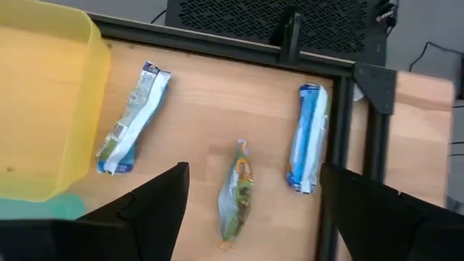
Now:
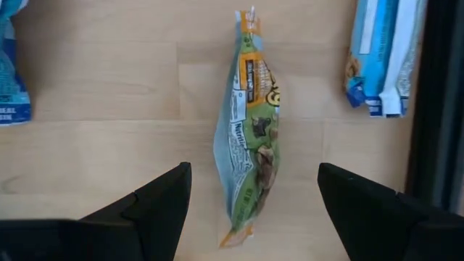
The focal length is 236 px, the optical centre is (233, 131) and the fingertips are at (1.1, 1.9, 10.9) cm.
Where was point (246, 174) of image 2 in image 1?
[234, 213]
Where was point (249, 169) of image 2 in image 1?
[235, 210]
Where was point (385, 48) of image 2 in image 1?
[303, 161]
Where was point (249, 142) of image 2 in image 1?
[236, 197]
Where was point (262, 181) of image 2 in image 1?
[240, 217]
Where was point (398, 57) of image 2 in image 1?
[308, 166]
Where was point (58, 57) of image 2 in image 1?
[152, 144]
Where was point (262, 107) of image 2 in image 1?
[245, 182]
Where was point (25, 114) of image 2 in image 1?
[129, 169]
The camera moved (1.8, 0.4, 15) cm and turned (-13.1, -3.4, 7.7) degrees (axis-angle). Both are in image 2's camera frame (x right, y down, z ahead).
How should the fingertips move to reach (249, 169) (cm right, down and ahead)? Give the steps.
In image 1: (235, 210)
Lens distortion: small, but the shift is too small to rely on once the turn is undone
Estimated depth ≈ 11.8 cm
Right of the camera = (x − centre x) × depth ÷ focal length = (249 − 233) × 11.8 ÷ 236 = 0.8 cm
Down from the camera = (y − centre y) × depth ÷ focal length = (169 − 131) × 11.8 ÷ 236 = 1.9 cm
From the fingertips = (right, down, depth) − fingertips = (0.8, 1.9, 11.8) − (1.1, 1.9, 10.9) = (-0.3, 0.0, 0.9) cm
Between the fingers? maybe
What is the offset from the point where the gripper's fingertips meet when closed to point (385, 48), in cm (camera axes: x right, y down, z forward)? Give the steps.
In image 1: (303, 161)
Lens distortion: small
With the camera's turn undone = (303, 161) rotated by (13.1, 3.4, -7.7) degrees = (318, 96)
Parallax in x = 318 − 385 = -67 px
Pixels from centre = 318 − 233 = 85 px
Depth = (focal length × move right − pixels from centre × move ahead) ÷ parallax = (236 × 1.8 − 85 × 15) ÷ (-67) = (424.8 − 1275) ÷ (-67) = -850.2 ÷ (-67) = 12.7 cm
Right of the camera ≈ 8.3 cm
Down from the camera ≈ -4.6 cm
From the fingertips = (right, down, depth) − fingertips = (8.3, -4.6, 12.7) − (1.1, 1.9, 10.9) = (7.2, -6.5, 1.8) cm
Between the fingers? no
